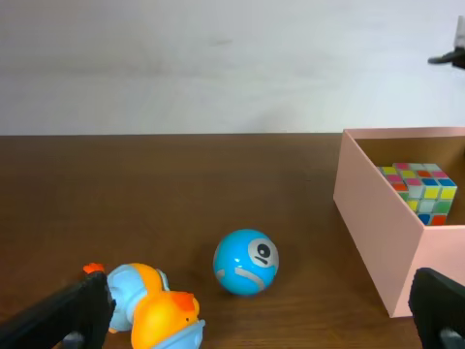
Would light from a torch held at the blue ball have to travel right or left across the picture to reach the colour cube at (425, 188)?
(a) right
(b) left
(a) right
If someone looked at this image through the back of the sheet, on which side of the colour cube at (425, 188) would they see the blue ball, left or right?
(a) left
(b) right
(b) right
